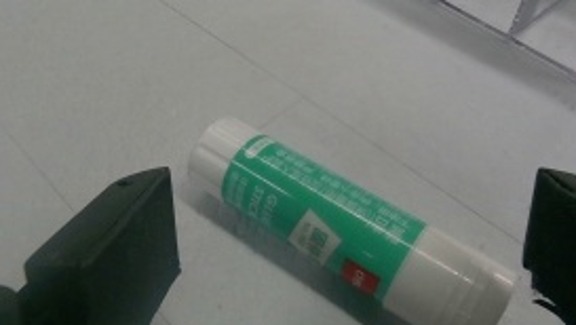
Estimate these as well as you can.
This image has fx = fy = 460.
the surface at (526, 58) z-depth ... 0.199 metres
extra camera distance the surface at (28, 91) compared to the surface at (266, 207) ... 0.066 metres
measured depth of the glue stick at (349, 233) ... 0.121 metres
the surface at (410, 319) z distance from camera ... 0.117 metres
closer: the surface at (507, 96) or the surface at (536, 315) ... the surface at (536, 315)
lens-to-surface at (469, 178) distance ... 0.159 metres
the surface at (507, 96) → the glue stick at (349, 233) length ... 0.108 metres
